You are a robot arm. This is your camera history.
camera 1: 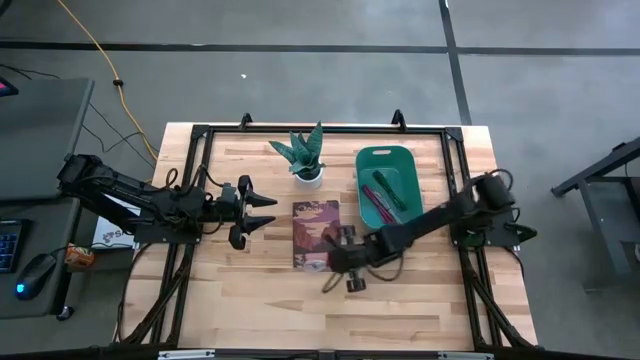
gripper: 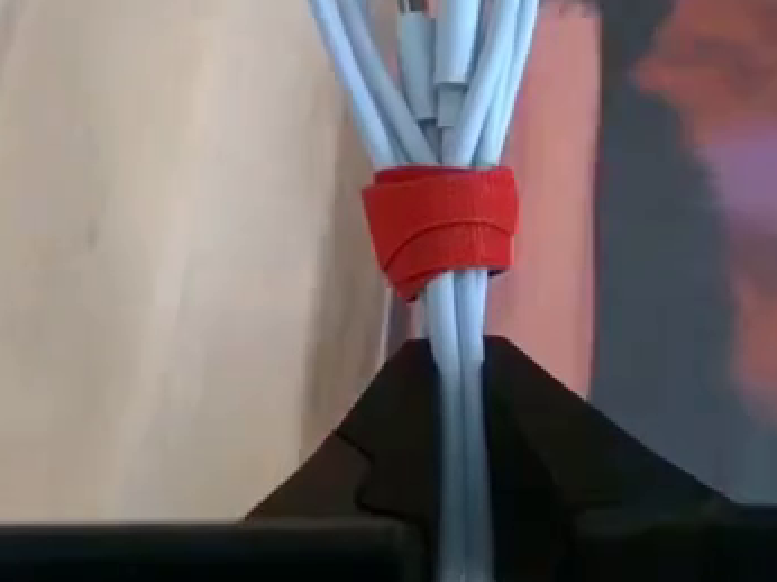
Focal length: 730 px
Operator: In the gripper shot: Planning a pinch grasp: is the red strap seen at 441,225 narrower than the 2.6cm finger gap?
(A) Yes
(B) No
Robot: (A) Yes
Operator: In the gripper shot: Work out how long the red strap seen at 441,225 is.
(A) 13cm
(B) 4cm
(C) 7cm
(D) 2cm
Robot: (D) 2cm
